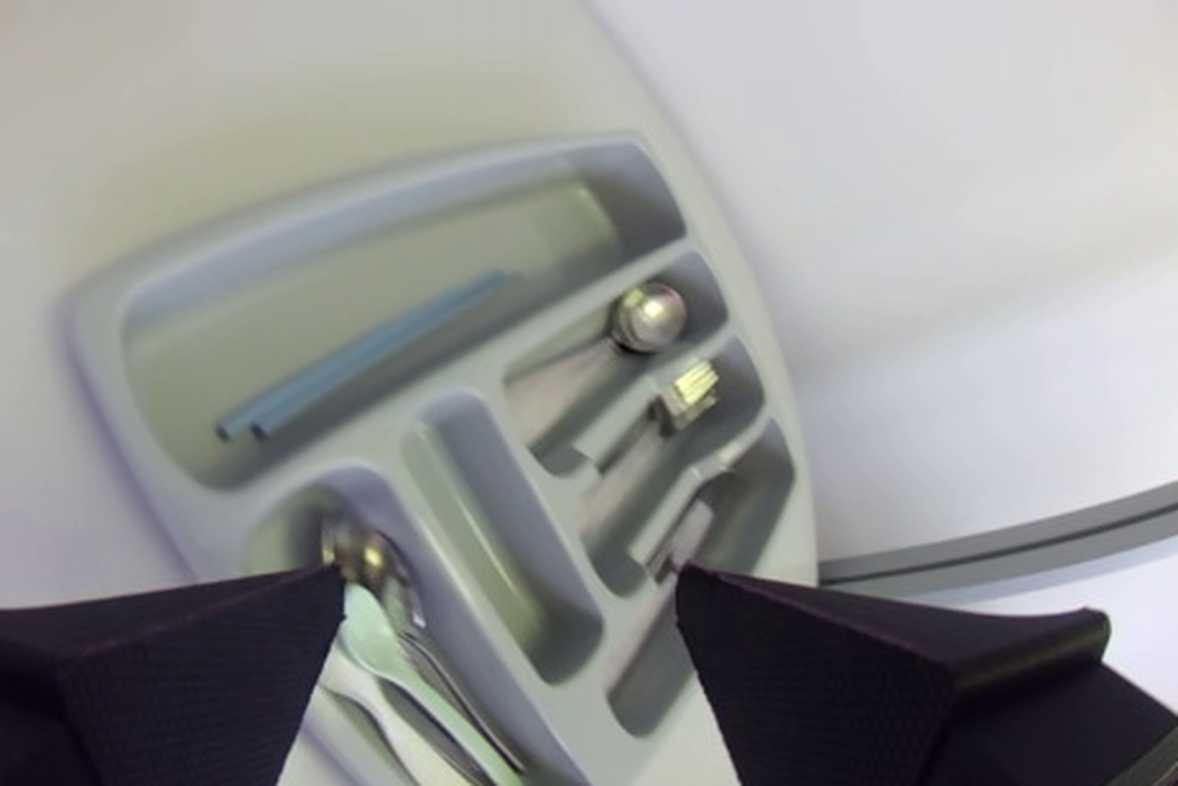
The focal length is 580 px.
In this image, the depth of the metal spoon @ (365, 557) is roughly 20 centimetres.
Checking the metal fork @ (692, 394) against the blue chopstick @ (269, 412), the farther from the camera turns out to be the metal fork.
